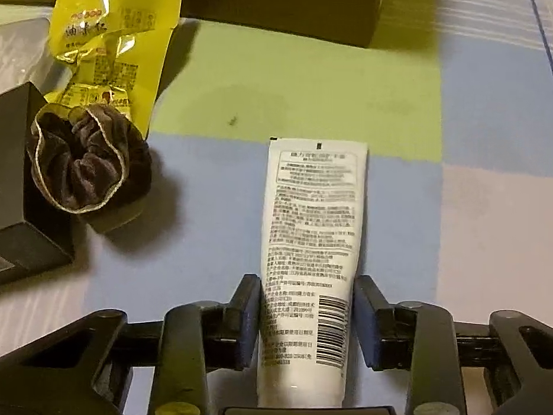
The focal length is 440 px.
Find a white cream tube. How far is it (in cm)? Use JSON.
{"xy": [314, 215], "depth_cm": 15.6}
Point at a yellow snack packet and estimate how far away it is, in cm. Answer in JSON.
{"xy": [113, 37], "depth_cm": 22.1}
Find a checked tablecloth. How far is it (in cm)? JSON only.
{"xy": [515, 155], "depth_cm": 20.8}
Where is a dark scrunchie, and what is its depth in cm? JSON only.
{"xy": [89, 161], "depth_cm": 16.2}
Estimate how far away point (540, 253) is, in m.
0.18
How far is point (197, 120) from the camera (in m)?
0.22
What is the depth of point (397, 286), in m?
0.18
